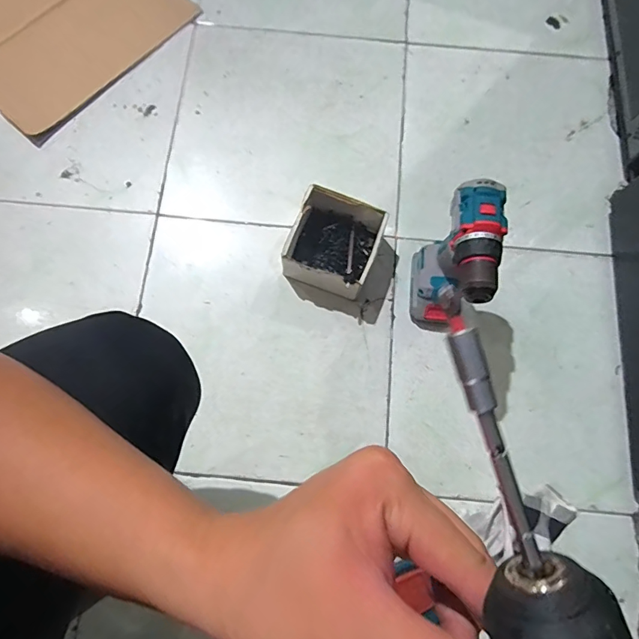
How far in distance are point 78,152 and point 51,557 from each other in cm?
76.5

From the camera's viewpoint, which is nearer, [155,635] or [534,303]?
[155,635]

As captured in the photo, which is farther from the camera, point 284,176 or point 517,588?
point 284,176

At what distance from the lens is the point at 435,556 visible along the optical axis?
158 millimetres

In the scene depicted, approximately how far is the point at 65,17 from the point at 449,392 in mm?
994

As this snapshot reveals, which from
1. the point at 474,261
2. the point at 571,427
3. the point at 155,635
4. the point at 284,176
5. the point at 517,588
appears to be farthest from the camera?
the point at 284,176

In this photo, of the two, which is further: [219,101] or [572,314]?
[219,101]

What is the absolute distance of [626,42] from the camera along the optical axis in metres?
0.779

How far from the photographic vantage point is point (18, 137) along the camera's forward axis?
2.540ft

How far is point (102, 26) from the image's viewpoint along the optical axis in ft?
2.906

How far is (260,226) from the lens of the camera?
0.736 m

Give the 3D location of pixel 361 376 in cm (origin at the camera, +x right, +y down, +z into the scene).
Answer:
(6.4, 8.6, 67.9)

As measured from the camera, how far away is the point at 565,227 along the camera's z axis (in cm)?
76.1

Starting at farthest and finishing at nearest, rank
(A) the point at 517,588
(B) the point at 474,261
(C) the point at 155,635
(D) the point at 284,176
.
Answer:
(D) the point at 284,176, (C) the point at 155,635, (B) the point at 474,261, (A) the point at 517,588

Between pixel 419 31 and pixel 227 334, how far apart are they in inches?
26.67

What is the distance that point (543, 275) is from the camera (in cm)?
73.0

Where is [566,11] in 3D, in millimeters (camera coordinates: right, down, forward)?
(478, -596, 865)

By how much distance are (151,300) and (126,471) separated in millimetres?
540

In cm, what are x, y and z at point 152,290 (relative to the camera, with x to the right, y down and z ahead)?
(-26.4, -4.6, 70.7)

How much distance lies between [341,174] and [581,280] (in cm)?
43.2

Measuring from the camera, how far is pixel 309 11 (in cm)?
85.5

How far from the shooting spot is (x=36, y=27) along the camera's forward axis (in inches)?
33.20

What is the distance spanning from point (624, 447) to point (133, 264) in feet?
2.627
